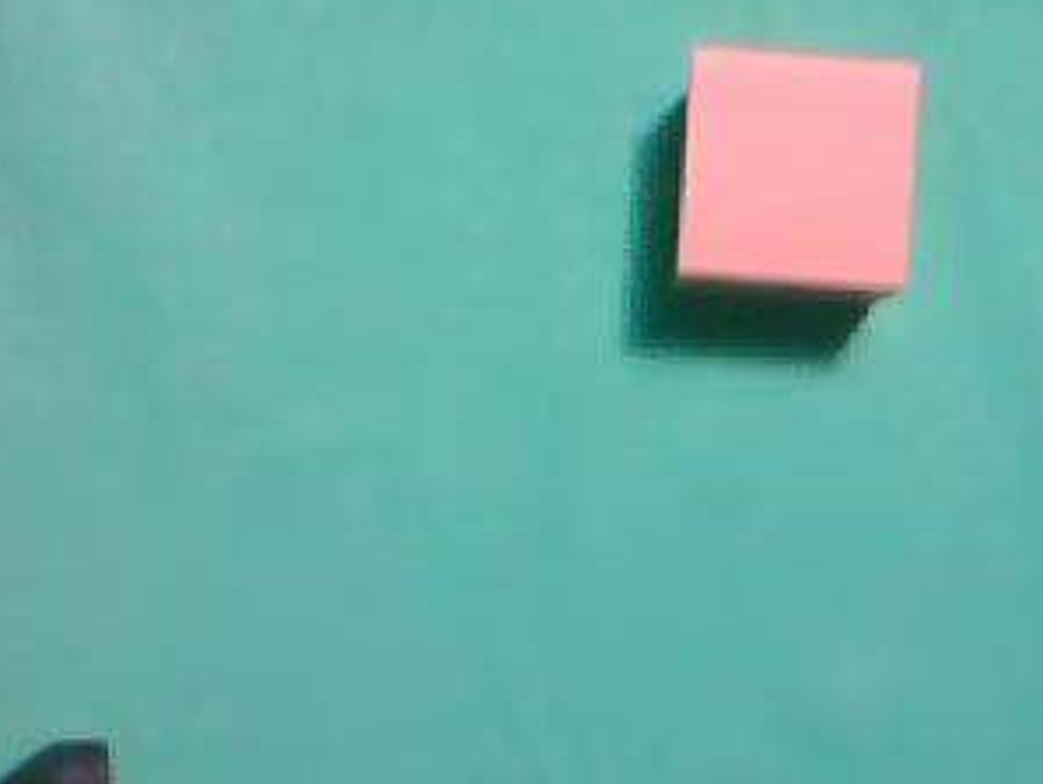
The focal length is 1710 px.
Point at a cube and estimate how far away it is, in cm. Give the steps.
Location: (799, 138)
Opposite edges: (792, 288), (808, 54)
Apparent size = √((808 − 792)² + (288 − 54)²) = 235 px
Real size ≈ 3.1 cm
Distance = focal length × real size ÷ apparent size = 1710 × 3.1 ÷ 235 = 22.6 cm
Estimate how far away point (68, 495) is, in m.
0.251
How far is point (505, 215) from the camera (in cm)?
25.6
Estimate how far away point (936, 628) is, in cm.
25.4
